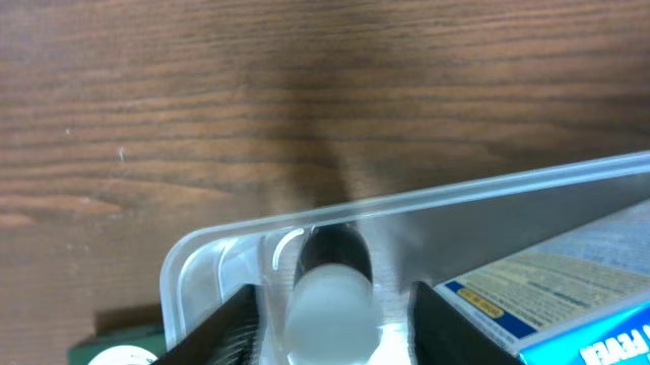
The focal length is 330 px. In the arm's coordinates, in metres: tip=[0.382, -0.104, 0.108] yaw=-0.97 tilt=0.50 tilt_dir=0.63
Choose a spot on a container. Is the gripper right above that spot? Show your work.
Container: pixel (437, 231)
Going straight down, the gripper lands at: (328, 244)
Gap right in the image ≈ 0.069 m
Gap up in the image ≈ 0.009 m
Image right, in the arm's axes = (cos(yaw), sin(yaw)) = (cos(-0.97), sin(-0.97)) = (0.565, -0.825)
Image up, in the arm's axes = (-sin(yaw), cos(yaw)) = (0.825, 0.565)
Move = gap right × image right + gap up × image up = 0.069 × (0.565, -0.825) + 0.009 × (0.825, 0.565) = (0.046, -0.052) m
New position = tip + move = (0.382, -0.104) + (0.046, -0.052) = (0.428, -0.156) m
Distance to move = √(0.046² + (-0.052)²) = 0.069 m
Lined up (within 0.02 m)? 0.069 ≥ 0.02, so no
